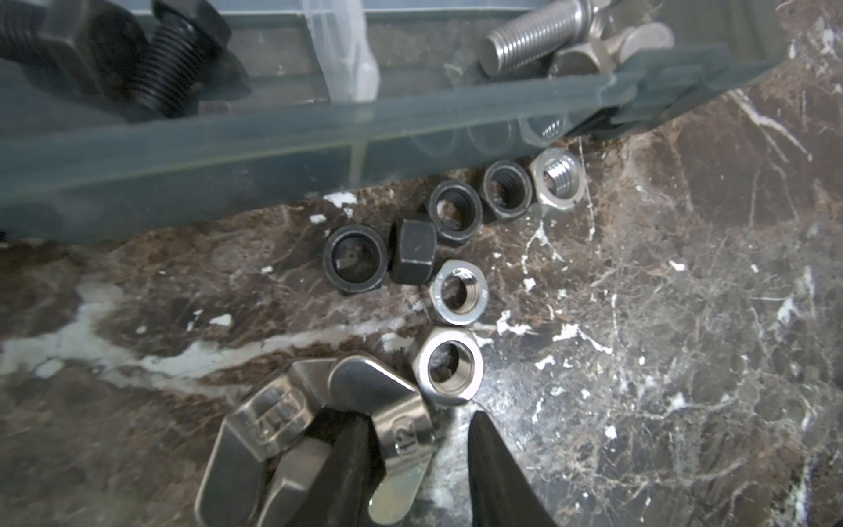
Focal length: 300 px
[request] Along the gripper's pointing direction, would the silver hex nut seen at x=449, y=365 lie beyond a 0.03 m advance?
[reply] no
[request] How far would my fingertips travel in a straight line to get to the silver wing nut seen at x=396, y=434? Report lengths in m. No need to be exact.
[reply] 0.01
